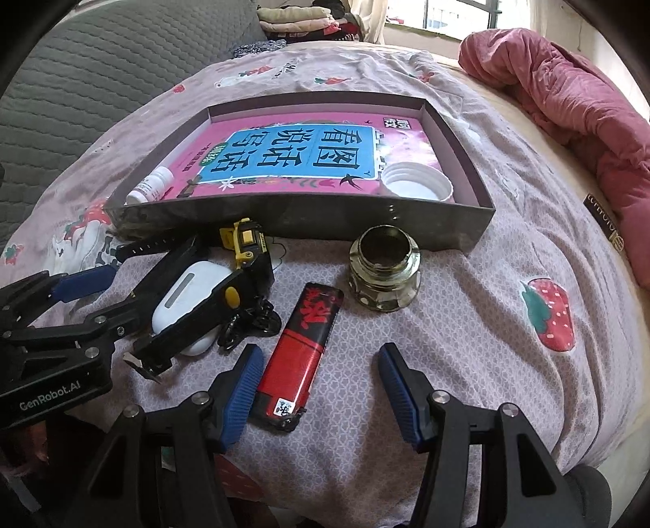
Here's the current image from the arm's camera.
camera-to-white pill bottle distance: 16.9 centimetres
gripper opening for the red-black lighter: 2.1 centimetres
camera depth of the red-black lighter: 9.9 centimetres
